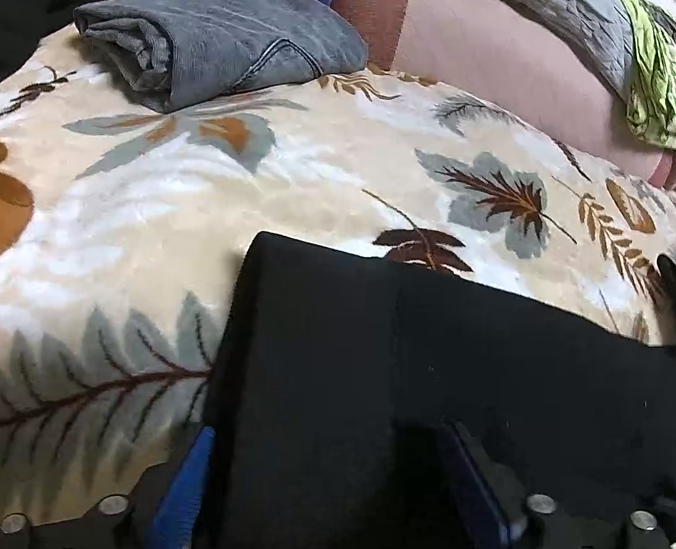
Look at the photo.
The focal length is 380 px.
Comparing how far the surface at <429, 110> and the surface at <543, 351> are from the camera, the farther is the surface at <429, 110>.
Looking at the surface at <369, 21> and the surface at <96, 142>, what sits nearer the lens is the surface at <96, 142>.
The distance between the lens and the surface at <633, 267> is 312 millimeters.
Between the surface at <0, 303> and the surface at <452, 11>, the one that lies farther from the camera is the surface at <452, 11>.
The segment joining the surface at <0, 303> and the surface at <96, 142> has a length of 128 millimeters.
